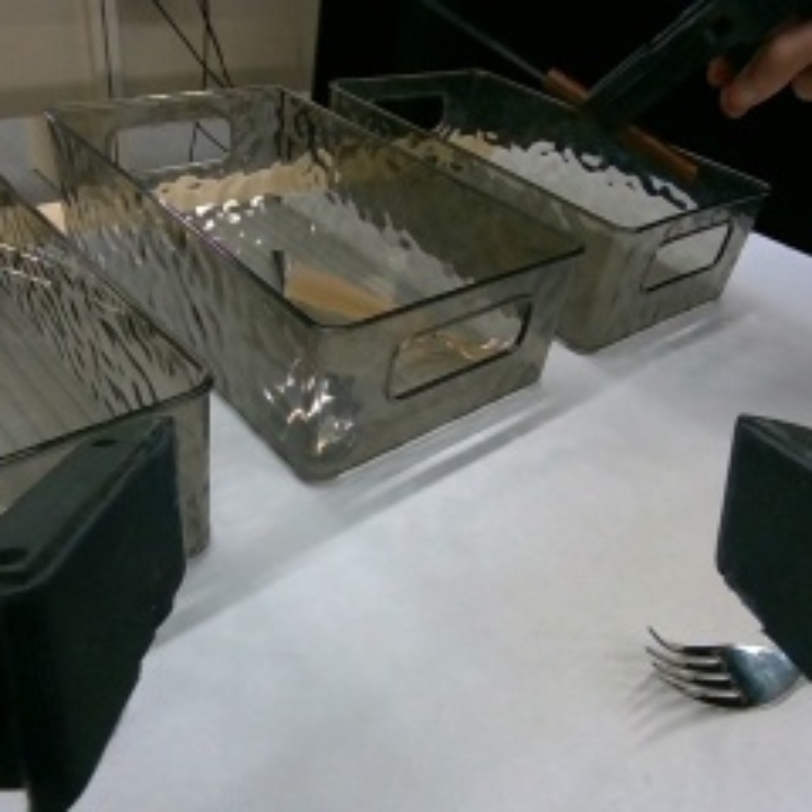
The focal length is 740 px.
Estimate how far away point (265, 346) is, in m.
0.289
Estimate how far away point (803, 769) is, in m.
0.232
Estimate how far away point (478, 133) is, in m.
0.604
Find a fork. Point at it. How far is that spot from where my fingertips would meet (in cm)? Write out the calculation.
Where the fingertips would meet: at (458, 455), depth ~ 11.4 cm
Fork: at (735, 678), depth ~ 25.2 cm
Forward = object depth - fingertip depth = 25.2 - 11.4 = 13.8 cm
Right of the fingertips ~ 10.8 cm
Down from the fingertips ~ 8.6 cm
Straight-line distance = sqrt(forward**2 + right**2 + down**2) = sqrt(13.8**2 + 10.8**2 + 8.6**2) = 19.5 cm
